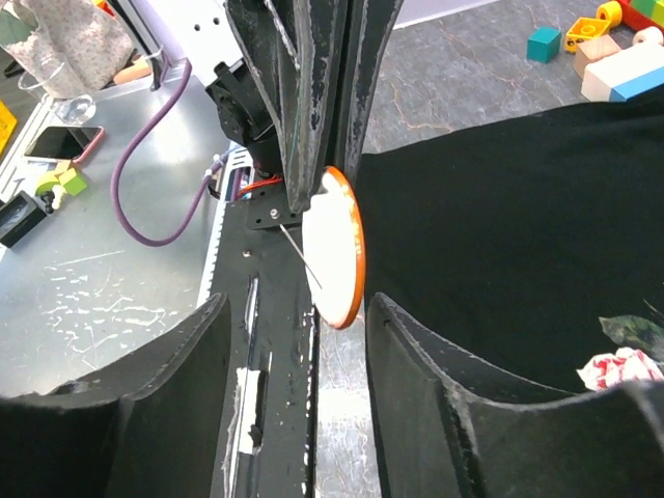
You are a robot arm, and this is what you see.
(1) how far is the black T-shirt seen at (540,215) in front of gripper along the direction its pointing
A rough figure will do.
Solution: Approx. 8 in.
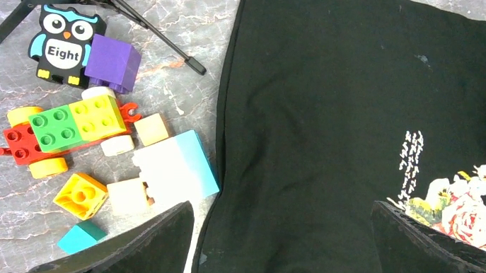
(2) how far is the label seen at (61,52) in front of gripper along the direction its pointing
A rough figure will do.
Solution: Approx. 7 in.
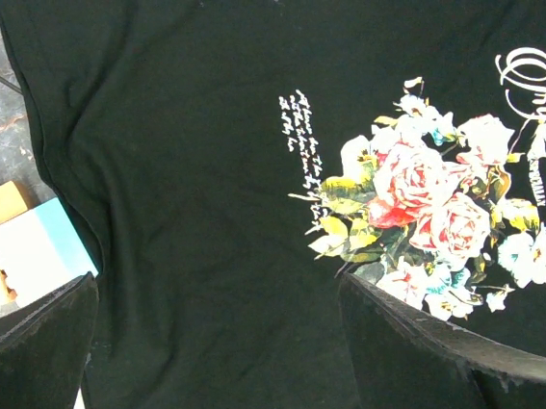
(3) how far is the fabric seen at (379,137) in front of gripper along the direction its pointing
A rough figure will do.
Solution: Approx. 8 in.
